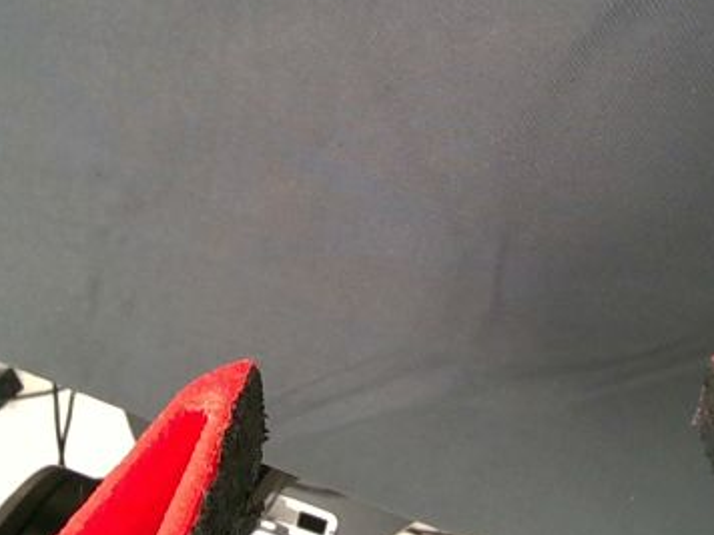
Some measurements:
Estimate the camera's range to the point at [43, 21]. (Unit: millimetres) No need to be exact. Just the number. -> 220
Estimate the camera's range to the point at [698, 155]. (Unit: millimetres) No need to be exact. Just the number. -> 187
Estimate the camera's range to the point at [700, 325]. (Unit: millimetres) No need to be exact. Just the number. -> 204
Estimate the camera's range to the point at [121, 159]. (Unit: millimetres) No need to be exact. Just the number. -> 231
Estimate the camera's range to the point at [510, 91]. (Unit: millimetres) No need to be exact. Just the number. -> 194
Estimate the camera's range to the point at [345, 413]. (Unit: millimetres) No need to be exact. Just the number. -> 246
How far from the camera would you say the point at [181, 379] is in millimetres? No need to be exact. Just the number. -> 257
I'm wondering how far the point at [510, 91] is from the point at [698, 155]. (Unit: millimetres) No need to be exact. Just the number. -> 50
